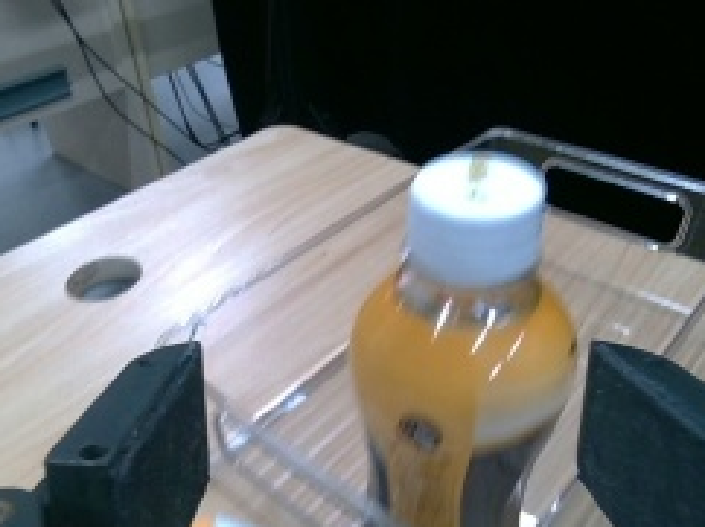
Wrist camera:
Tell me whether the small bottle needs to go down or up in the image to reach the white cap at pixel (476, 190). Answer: up
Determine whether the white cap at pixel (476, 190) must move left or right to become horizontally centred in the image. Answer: left
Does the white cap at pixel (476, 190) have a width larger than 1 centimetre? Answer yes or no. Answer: Yes
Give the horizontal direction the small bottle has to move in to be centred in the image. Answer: left
